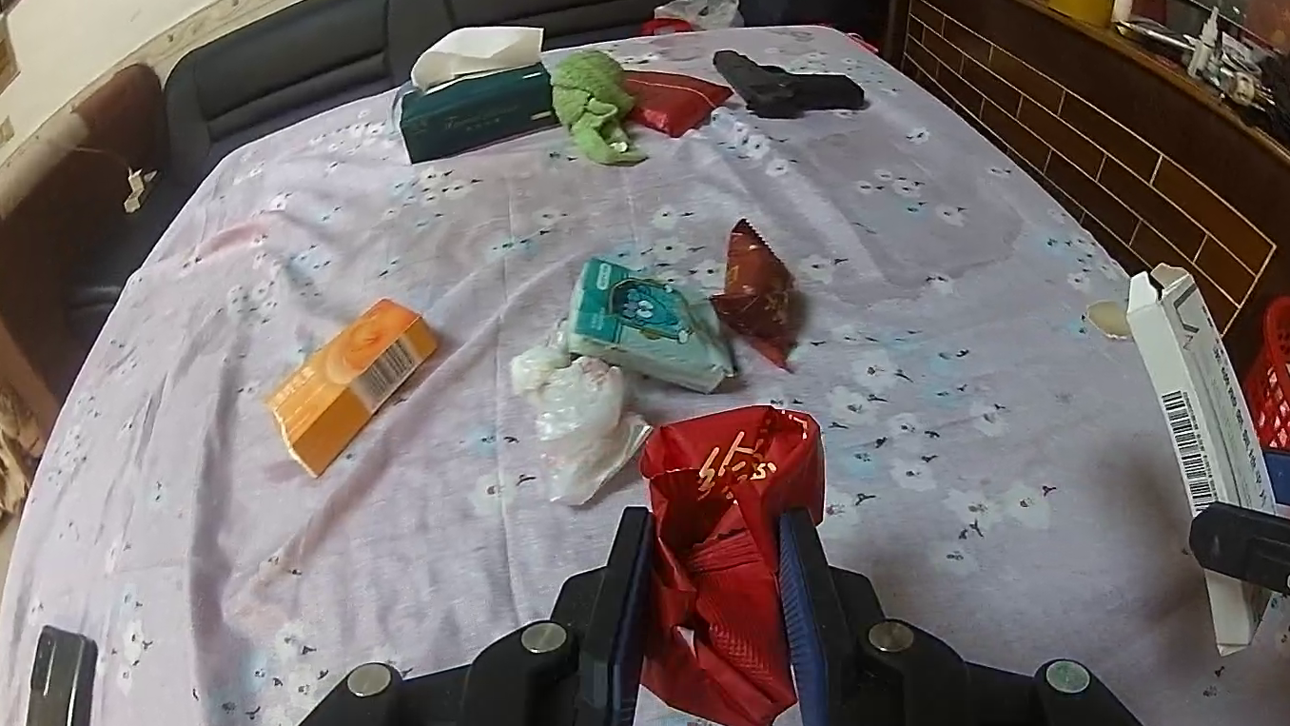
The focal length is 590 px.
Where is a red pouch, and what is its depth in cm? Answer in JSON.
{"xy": [674, 101], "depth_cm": 48.0}
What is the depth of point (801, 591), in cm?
9.0
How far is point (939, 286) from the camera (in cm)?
33.6
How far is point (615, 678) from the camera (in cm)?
7.1
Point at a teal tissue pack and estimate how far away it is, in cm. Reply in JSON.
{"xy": [650, 326], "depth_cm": 26.2}
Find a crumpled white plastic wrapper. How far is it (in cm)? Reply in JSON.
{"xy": [582, 421], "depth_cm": 23.2}
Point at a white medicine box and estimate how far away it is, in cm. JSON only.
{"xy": [1196, 424], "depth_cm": 11.4}
